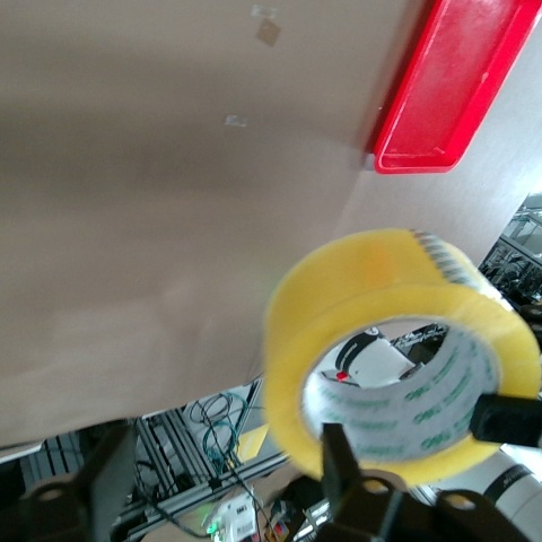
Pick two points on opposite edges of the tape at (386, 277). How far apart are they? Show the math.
Physical size ≈ 15.6 cm
Edges: (265, 354), (538, 359)
Size in pixels = √((538 − 265)² + (359 − 354)²) = 273 px
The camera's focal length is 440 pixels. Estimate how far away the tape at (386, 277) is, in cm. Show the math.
Distance from the camera = focal length × physical size ÷ size in pixels = 440 × 15.6 ÷ 273 = 25.1 cm
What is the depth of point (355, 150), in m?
0.77
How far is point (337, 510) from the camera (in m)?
0.10
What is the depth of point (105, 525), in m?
0.13
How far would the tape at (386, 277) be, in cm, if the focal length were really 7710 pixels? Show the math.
Distance from the camera = focal length × physical size ÷ size in pixels = 7710 × 15.6 ÷ 273 = 440.6 cm
